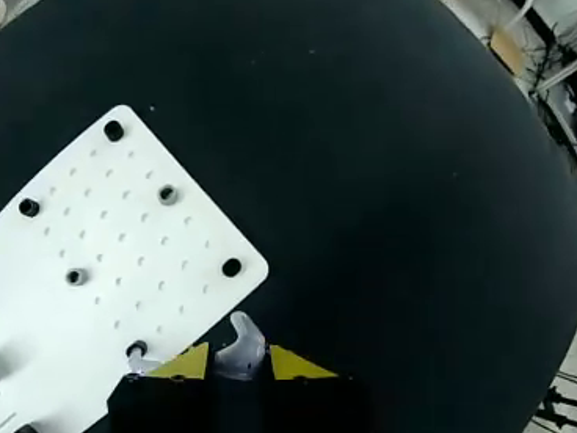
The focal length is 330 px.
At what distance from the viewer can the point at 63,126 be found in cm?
19.9

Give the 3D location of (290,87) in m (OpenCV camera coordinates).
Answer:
(0.004, -0.101, 0.245)

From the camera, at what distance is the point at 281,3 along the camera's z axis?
0.26 m

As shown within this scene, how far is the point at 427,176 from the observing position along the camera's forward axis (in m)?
0.26

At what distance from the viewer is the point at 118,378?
0.573 ft

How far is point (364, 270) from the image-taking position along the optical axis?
0.765ft

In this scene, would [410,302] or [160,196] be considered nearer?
[160,196]

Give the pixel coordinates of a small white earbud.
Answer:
(242, 341)

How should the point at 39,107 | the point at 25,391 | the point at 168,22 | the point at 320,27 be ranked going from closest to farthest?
1. the point at 25,391
2. the point at 39,107
3. the point at 168,22
4. the point at 320,27

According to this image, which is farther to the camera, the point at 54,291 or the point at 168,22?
the point at 168,22

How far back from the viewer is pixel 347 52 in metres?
0.27

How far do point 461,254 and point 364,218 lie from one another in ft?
0.33

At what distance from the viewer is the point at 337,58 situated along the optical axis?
261 mm

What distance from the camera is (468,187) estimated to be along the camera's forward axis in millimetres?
272

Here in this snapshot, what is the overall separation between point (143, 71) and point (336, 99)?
6.04 inches

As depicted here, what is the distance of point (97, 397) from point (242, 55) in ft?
0.90

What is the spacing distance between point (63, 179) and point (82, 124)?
0.153 feet

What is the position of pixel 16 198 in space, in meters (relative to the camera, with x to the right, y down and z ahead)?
(-0.190, -0.014, 0.175)
